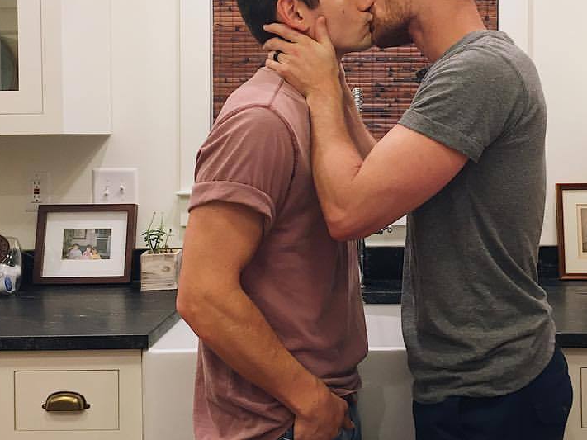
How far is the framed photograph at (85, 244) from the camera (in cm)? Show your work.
Edge pixels: (35, 242), (135, 242)
Real size ~ 30.4 cm
Size in pixels = 135 - 35 = 100 px
Focal length ~ 740 px
Depth = focal length * real size / size in pixels = 740 * 30.4 / 100 = 225.0 cm
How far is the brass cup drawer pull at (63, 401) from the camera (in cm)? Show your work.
Edge pixels: (42, 405), (89, 404)
Real size ~ 10.3 cm
Size in pixels = sqrt((89 - 42)**2 + (405 - 404)**2) = 47 px
Depth = focal length * real size / size in pixels = 740 * 10.3 / 47 = 162.2 cm
